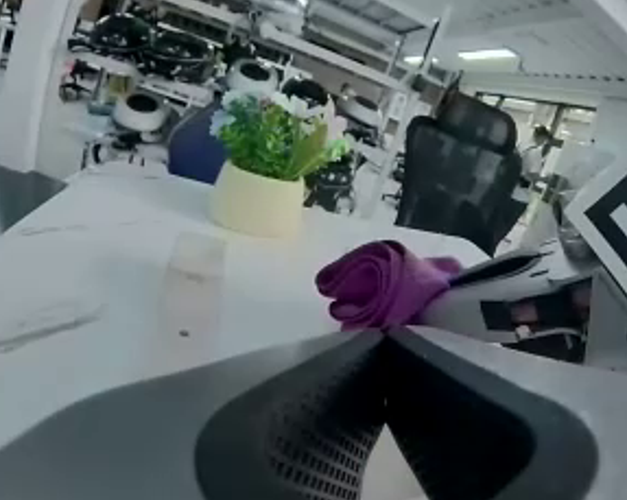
- camera range gap the spot at pixel 344,182 over the spot at pixel 501,153 (m): 0.8
- depth reading for the spot at pixel 601,140 (m): 3.0
- the spot at pixel 344,208 observed depth (m): 2.0
- more distant of the spot at pixel 145,31 / the spot at pixel 398,223: spot at pixel 145,31
- depth reading for the spot at pixel 486,46 (m): 3.3
